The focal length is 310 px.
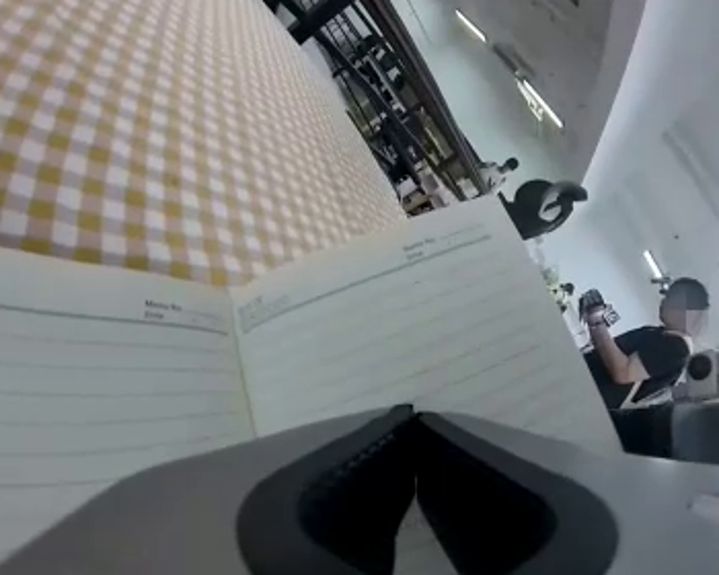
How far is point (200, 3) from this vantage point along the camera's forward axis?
282mm

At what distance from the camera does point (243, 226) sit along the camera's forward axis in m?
0.212

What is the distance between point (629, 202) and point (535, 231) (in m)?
6.343

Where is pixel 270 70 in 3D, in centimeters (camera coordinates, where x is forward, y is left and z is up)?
(36.6, 13.1, 29.1)

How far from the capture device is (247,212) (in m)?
0.221

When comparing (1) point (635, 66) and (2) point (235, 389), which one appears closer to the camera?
(2) point (235, 389)

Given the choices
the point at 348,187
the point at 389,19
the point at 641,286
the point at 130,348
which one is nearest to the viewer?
the point at 130,348

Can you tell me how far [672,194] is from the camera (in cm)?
317.8

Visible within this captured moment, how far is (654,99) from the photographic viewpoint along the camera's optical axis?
6.027ft

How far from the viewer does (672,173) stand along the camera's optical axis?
2.945m

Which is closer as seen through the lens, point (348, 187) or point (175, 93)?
point (175, 93)

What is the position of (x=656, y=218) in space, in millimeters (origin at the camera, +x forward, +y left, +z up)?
(3964, -5302, 1172)

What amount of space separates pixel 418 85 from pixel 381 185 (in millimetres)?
927

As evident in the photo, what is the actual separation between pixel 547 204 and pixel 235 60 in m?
0.785

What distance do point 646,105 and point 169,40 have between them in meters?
3.685

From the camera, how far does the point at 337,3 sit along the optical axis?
0.717 m

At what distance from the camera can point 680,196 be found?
302.0 cm
